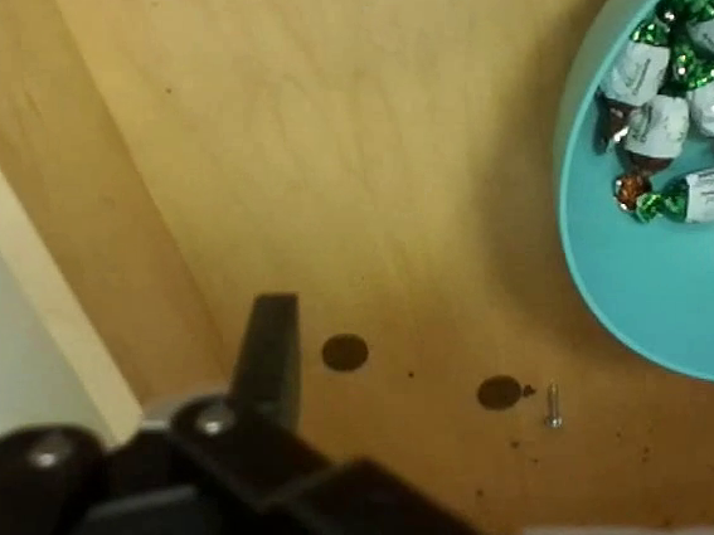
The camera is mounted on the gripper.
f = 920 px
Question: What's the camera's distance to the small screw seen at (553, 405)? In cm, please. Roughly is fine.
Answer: 41 cm

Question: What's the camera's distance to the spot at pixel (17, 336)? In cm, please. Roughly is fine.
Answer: 36 cm

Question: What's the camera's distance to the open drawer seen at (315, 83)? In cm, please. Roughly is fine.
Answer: 32 cm

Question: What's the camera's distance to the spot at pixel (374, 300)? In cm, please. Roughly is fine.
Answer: 38 cm

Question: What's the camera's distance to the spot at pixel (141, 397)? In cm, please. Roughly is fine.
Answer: 29 cm

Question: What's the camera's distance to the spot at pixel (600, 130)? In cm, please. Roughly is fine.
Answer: 34 cm

